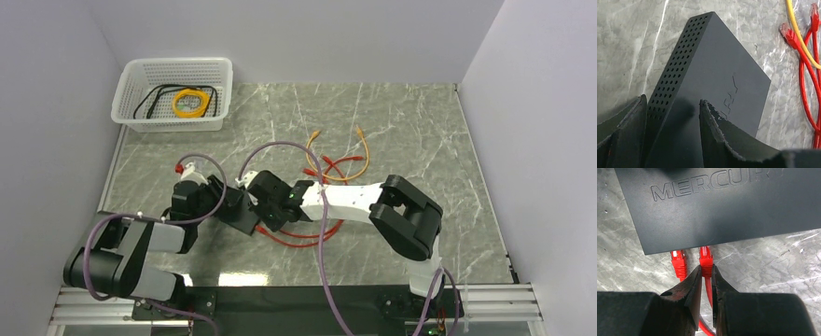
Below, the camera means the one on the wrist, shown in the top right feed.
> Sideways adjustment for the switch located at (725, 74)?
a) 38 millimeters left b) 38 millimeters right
b
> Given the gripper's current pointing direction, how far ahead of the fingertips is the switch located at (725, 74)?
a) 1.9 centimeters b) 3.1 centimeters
b
